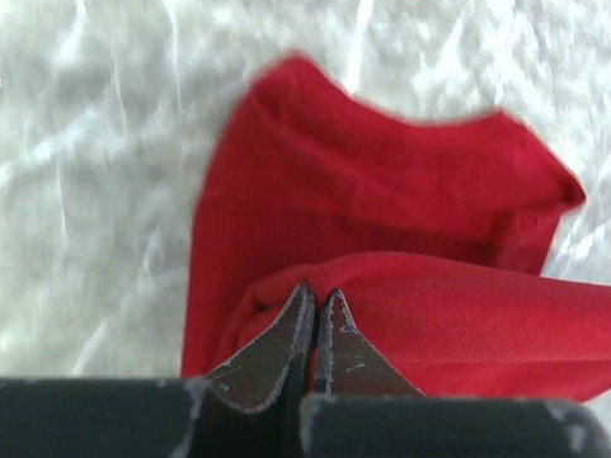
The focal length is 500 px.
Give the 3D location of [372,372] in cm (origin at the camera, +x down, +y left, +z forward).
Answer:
(2.4, -1.1, 8.3)

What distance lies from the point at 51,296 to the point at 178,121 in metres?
0.091

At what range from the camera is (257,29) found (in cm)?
22.2

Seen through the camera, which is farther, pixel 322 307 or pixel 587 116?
pixel 587 116

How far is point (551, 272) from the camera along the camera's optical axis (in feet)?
1.255

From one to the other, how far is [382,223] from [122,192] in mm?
137

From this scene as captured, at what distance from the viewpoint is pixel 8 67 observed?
0.186 m

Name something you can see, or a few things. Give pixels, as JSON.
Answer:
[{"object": "cloth", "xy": [471, 325]}]

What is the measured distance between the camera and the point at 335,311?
0.119 metres

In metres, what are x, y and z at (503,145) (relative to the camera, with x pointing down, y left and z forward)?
(-0.054, -0.127, 0.310)

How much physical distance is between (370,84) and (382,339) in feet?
0.443

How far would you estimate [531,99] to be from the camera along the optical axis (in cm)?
31.6

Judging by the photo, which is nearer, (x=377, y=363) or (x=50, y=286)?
(x=377, y=363)

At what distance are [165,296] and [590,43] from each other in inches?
12.49

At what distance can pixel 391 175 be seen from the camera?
0.276m

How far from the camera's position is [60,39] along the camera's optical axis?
190mm

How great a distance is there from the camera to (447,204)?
30.1 cm

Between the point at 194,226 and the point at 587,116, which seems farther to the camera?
the point at 587,116
